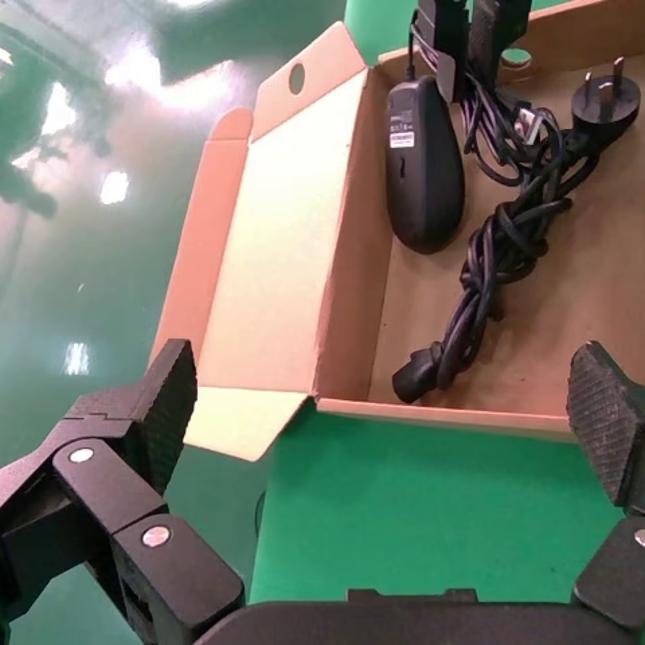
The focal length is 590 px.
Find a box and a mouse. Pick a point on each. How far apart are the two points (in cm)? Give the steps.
Box: pixel (308, 303), depth ~ 38.6 cm
Mouse: pixel (422, 151), depth ~ 36.1 cm
Gap across the image ~ 11.8 cm
Depth gap = 38.6 - 36.1 = 2.5 cm
Straight-line distance = sqrt(gap across the image**2 + depth gap**2) = sqrt(11.8**2 + 2.5**2) = 12.1 cm
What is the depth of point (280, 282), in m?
0.424
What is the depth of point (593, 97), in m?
0.326
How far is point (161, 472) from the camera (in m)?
0.130
